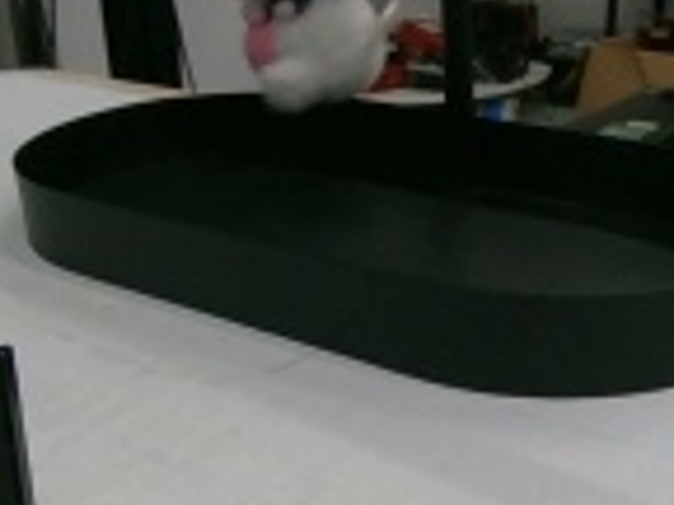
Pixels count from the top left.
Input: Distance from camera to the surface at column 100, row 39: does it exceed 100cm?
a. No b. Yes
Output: b
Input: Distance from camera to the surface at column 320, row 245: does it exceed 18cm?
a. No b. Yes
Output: b
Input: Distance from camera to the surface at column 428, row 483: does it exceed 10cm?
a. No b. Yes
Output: b
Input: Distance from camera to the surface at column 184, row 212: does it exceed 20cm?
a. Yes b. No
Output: a
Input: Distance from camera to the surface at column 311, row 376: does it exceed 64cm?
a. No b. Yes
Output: a
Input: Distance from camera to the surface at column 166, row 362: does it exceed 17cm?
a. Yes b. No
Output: a
